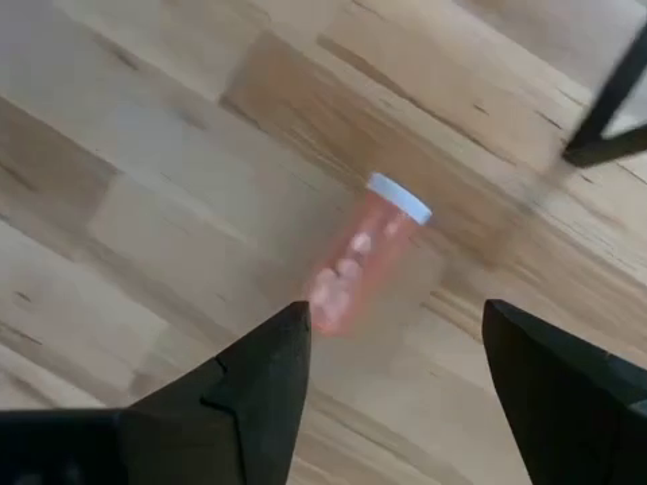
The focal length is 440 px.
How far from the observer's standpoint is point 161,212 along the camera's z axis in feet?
0.624

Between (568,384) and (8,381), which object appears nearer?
(568,384)

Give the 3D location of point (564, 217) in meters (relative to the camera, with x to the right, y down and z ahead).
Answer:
(0.104, -0.011, 0.180)

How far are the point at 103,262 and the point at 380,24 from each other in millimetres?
154

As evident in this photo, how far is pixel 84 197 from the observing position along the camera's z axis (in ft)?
0.630

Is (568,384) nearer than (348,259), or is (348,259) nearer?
(568,384)

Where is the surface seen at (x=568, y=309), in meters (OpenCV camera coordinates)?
(0.106, 0.029, 0.180)

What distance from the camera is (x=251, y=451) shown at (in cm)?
6.5

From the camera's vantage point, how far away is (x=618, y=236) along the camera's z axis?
17.8 centimetres

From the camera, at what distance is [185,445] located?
4.7 cm

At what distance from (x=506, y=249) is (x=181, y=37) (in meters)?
0.165

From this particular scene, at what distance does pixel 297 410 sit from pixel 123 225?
135mm

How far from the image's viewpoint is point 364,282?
185mm

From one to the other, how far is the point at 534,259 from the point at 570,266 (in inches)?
0.65

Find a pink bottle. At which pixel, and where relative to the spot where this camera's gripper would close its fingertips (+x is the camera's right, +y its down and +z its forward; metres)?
(361,256), offset (-0.004, -0.012, 0.078)

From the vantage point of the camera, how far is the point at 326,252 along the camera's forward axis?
0.186 m

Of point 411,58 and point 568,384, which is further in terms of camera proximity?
point 411,58

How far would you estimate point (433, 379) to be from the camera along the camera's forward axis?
0.184m
